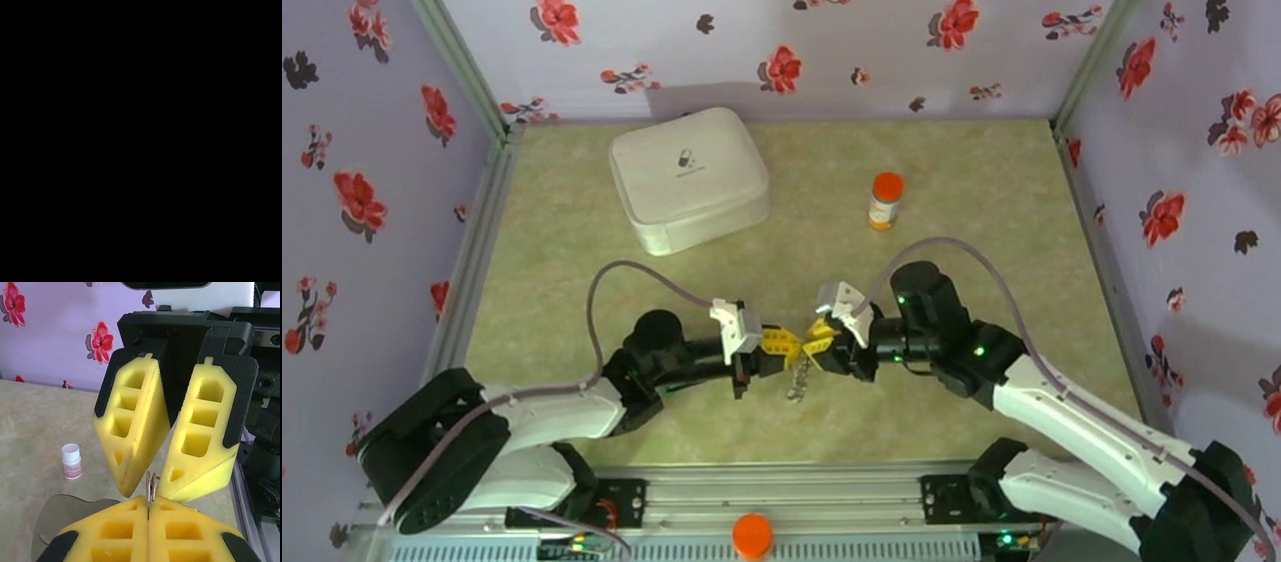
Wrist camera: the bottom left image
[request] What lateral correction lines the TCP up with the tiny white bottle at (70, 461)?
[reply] Left: 118 millimeters
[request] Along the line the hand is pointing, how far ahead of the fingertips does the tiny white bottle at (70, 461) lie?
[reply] 202 millimeters
